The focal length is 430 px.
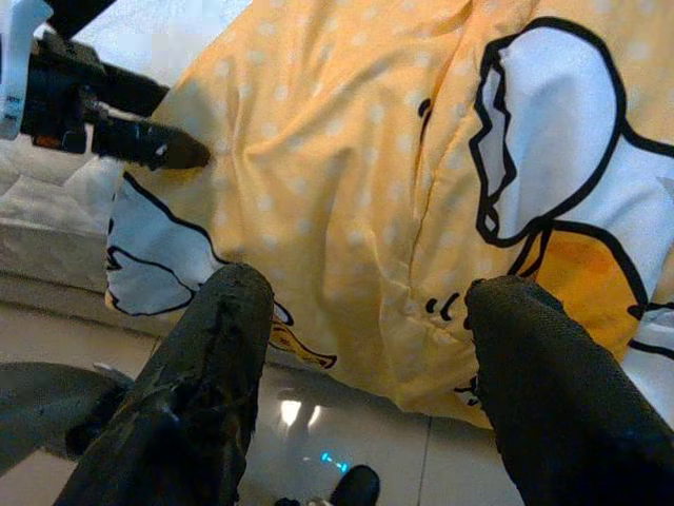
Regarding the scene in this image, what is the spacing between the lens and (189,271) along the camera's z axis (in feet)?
1.17

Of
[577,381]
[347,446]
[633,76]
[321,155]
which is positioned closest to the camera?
[577,381]

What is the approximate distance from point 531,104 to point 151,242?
28.9 cm

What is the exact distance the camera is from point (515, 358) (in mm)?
80

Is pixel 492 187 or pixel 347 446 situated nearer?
pixel 492 187

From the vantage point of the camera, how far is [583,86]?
0.702 ft

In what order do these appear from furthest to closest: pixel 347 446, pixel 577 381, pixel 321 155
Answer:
pixel 347 446 > pixel 321 155 > pixel 577 381

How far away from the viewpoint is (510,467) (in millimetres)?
80

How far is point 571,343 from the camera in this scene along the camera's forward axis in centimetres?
7.0

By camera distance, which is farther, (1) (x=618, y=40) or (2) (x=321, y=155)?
(2) (x=321, y=155)

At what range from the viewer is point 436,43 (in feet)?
0.86

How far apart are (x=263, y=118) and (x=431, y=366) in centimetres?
24.4

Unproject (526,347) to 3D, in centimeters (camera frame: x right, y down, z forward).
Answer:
(3.4, 1.7, 7.6)

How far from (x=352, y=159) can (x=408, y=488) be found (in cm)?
62.5

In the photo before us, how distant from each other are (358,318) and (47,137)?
236 mm

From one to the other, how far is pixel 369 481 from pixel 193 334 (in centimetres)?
70.2

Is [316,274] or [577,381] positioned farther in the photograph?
[316,274]

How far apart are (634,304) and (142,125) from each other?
29.2cm

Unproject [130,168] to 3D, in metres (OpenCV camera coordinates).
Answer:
(-0.151, -0.060, 0.315)

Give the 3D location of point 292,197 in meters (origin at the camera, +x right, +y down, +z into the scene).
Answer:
(-0.029, -0.034, 0.283)

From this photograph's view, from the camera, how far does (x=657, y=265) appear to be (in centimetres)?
21.8

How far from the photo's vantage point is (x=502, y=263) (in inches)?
10.49

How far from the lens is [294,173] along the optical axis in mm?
278
